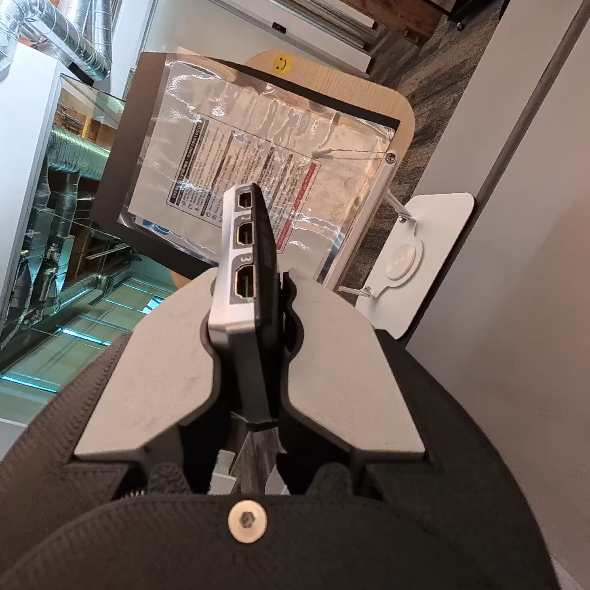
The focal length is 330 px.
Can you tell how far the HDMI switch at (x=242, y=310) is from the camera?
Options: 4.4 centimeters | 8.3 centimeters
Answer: 8.3 centimeters
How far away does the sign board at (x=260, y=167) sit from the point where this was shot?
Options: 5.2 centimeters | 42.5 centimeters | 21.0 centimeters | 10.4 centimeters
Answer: 42.5 centimeters
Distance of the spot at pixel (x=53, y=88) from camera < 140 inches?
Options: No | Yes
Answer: Yes
